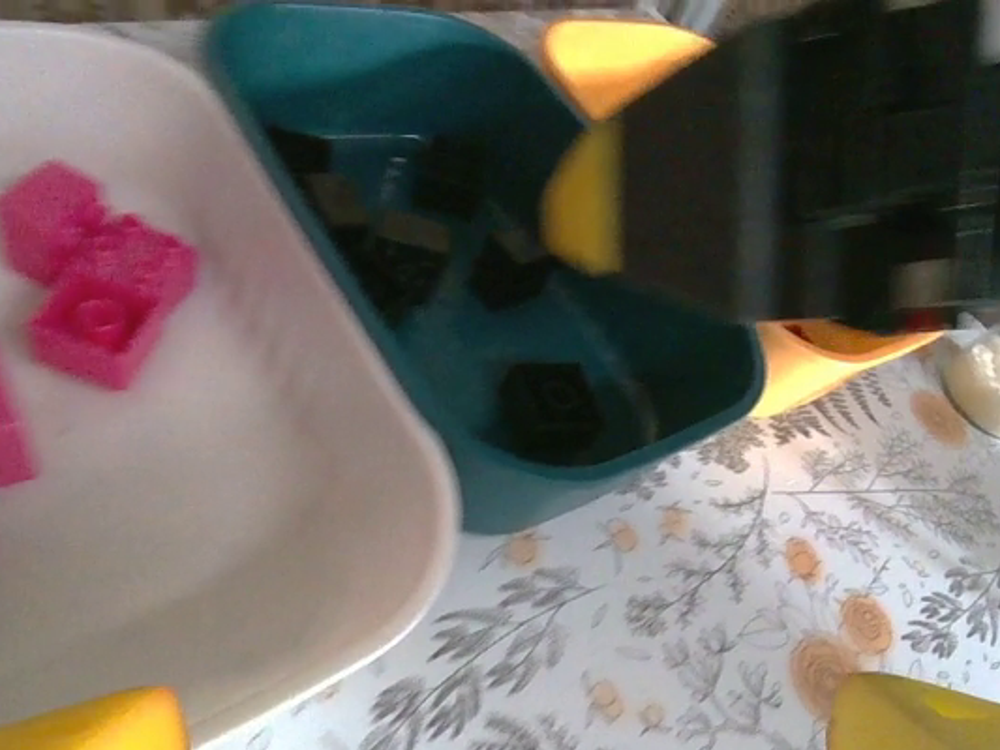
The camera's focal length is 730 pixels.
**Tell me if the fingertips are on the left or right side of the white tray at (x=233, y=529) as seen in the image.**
right

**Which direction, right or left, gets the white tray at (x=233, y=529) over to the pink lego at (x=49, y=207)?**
left

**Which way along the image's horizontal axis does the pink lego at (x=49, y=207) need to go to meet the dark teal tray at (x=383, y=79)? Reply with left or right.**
right

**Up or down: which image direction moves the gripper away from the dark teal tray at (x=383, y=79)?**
down

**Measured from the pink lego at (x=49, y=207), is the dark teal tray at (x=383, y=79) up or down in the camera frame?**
up

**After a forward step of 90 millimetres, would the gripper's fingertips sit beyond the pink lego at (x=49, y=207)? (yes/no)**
no

